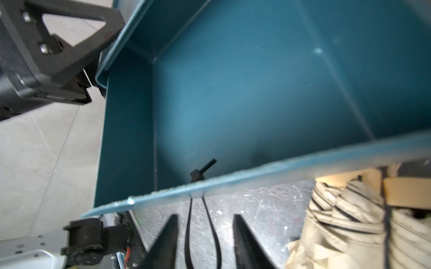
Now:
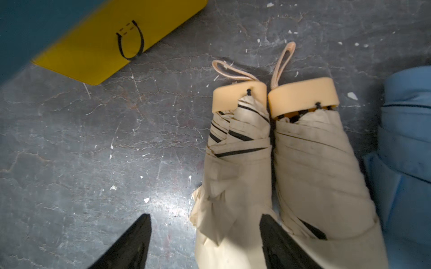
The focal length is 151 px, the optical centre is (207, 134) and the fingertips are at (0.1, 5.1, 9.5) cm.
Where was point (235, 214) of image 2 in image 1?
out of view
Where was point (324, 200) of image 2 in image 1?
out of view
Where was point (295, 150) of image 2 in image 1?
[417, 249]
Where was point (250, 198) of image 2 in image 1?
out of view
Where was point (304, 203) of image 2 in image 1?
out of view
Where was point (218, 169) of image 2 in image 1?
[321, 236]
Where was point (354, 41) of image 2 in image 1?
out of view
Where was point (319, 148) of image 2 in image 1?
out of view
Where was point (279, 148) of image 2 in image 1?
[395, 239]
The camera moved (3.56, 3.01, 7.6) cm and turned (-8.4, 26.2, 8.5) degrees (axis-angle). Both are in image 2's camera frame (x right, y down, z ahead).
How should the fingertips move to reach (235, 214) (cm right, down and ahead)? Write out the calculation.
In image 1: out of view, so can't triangulate
Estimated depth: about 11.5 cm
Right of the camera: about 2.1 cm
Down from the camera: about 5.7 cm
Offset = (right, down, depth) - fingertips = (2.1, 5.7, 11.5) - (0.1, 5.1, 9.5) = (2.0, 0.6, 2.0) cm
Between the fingers? no
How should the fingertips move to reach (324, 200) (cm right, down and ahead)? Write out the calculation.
In image 1: out of view, so can't triangulate
Estimated depth: about 10.9 cm
Right of the camera: about 8.5 cm
Down from the camera: about 4.5 cm
Offset = (right, down, depth) - fingertips = (8.5, 4.5, 10.9) - (0.1, 5.1, 9.5) = (8.4, -0.6, 1.4) cm
Between the fingers? no
